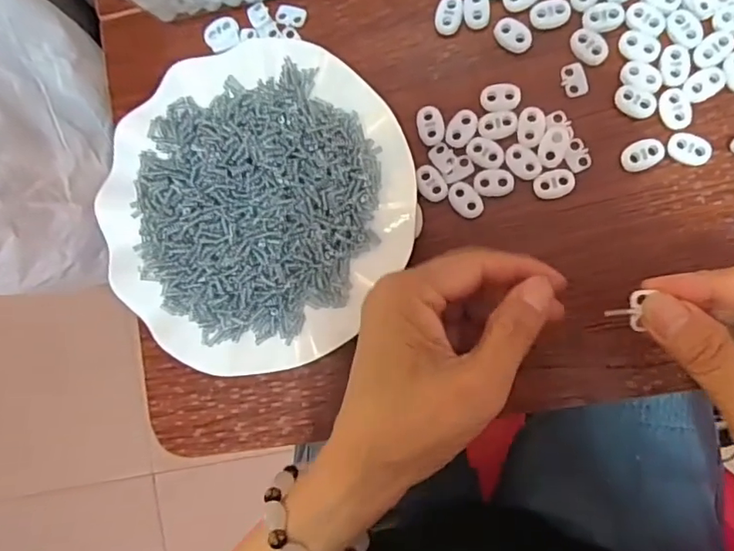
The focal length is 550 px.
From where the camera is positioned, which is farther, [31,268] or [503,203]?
[31,268]

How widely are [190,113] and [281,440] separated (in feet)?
0.662

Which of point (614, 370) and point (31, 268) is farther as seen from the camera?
point (31, 268)

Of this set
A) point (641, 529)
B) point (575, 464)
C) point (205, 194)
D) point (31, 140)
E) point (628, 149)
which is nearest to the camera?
point (628, 149)

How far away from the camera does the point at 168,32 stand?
14.65 inches

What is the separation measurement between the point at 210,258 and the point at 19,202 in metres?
0.373

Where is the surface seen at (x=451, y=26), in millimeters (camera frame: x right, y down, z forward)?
(50, -147, 321)

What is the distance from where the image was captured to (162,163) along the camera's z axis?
0.340 meters

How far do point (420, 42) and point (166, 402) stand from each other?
0.885 ft

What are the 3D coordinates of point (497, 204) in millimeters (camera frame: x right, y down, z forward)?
(75, -41, 310)

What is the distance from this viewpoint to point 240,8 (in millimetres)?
351

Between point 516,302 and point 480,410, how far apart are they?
48 mm

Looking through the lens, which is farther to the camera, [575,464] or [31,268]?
[31,268]

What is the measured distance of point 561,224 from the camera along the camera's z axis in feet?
0.986

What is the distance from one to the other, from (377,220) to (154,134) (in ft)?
0.474

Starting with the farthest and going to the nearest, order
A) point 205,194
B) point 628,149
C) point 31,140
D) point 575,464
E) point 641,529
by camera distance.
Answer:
point 31,140, point 575,464, point 641,529, point 205,194, point 628,149

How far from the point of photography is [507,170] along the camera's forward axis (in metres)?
0.309

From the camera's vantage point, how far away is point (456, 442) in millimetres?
219

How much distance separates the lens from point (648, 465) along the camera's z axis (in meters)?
0.390

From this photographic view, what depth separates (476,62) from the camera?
318 millimetres

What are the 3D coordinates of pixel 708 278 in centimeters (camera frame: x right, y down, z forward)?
(13.9, 0.1, 21.3)

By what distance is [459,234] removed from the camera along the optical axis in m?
0.312

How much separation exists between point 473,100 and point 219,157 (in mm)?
151
